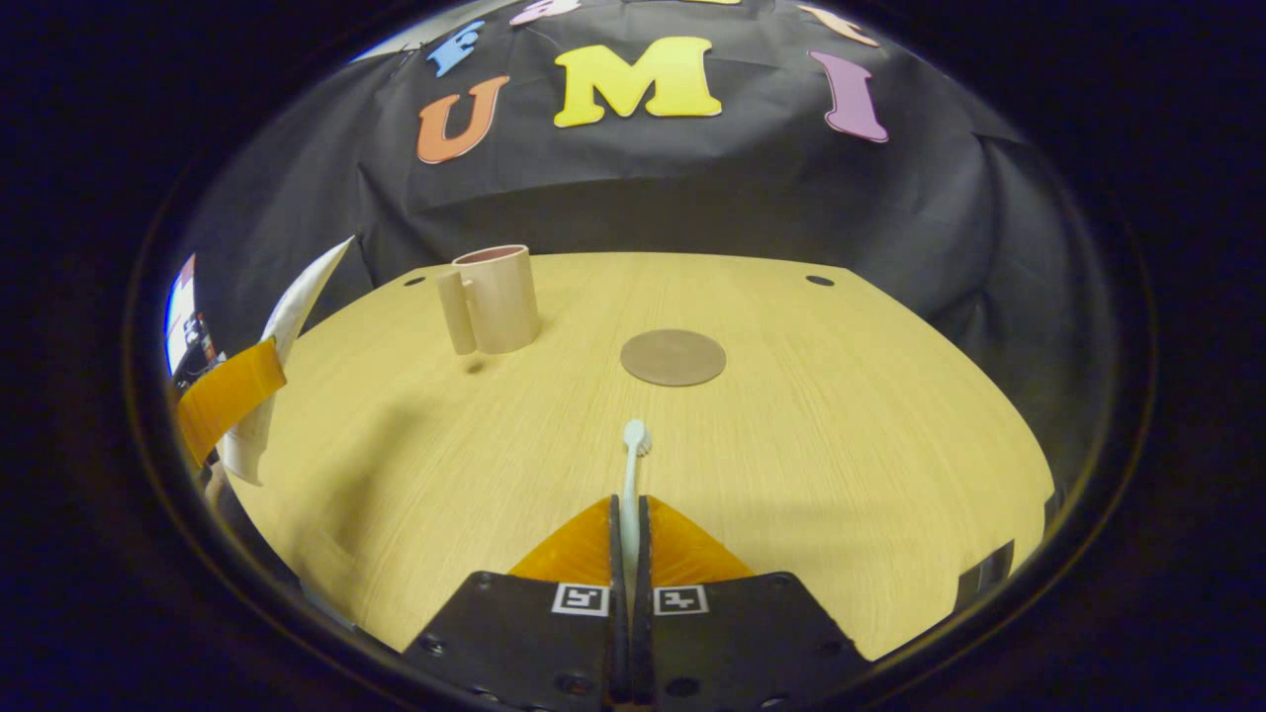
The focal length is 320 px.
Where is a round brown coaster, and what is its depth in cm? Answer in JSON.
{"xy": [670, 357], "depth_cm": 26.9}
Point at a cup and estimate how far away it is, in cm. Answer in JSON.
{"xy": [486, 288], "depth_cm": 24.7}
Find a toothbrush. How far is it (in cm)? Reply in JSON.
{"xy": [635, 431], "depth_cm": 18.5}
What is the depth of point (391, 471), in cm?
15.4
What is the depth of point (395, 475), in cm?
15.2
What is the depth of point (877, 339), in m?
0.28
